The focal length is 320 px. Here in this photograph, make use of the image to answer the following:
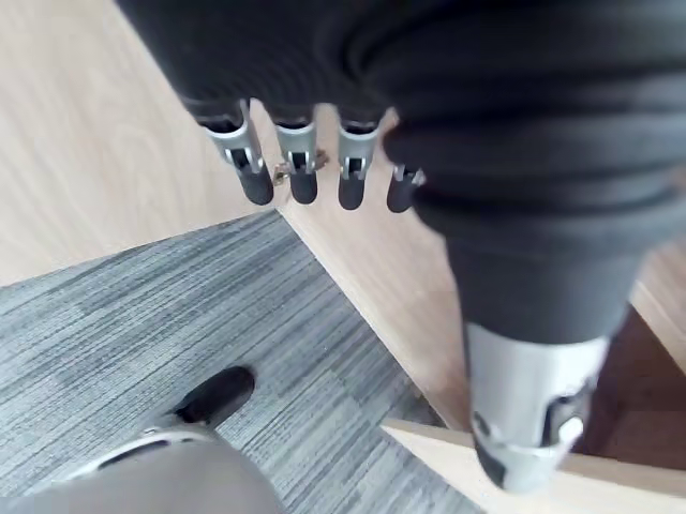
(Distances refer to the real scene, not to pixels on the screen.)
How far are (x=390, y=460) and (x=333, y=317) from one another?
0.921 ft

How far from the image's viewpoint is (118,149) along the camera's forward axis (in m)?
0.287

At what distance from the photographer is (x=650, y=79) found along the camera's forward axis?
0.031m

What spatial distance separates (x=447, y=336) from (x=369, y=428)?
0.229 m

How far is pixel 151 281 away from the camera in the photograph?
1.777 feet

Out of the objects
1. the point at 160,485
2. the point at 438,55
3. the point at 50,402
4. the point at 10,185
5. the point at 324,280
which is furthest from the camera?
the point at 324,280

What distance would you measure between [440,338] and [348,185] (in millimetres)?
534

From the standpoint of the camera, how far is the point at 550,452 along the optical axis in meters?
0.063

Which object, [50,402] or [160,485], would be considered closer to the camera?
[160,485]

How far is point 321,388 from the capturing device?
58.7 cm

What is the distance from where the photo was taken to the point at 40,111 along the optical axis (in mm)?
219

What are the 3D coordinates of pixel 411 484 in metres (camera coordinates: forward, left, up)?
(0.593, -0.109, -0.402)

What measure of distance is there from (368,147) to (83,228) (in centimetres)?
40.7

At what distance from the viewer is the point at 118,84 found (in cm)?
23.0

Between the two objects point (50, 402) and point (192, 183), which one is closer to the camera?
point (192, 183)

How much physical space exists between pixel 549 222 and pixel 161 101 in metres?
0.309

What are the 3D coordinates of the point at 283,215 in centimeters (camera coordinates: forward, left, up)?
(65.9, 13.9, 10.1)

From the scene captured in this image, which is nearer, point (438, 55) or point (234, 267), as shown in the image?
point (438, 55)

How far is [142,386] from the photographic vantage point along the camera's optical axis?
0.495m

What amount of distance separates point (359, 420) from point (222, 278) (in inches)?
14.15

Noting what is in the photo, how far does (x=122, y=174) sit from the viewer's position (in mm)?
321

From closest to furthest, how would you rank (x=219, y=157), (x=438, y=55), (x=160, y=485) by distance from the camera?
(x=438, y=55) < (x=160, y=485) < (x=219, y=157)

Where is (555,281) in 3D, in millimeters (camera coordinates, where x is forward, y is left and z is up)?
(48, -30, -2)
